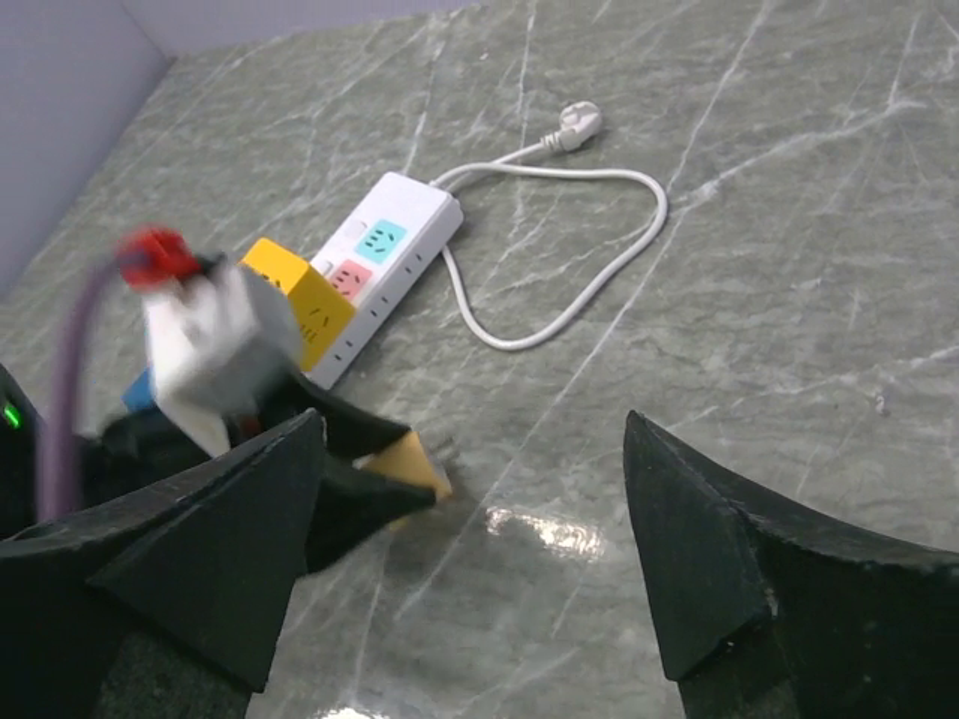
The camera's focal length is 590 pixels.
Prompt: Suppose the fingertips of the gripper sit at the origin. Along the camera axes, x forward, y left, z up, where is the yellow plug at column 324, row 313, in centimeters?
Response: (25.6, 10.9, 4.8)

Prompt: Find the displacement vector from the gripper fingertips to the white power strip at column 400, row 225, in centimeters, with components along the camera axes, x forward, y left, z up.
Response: (30.4, 6.4, 11.9)

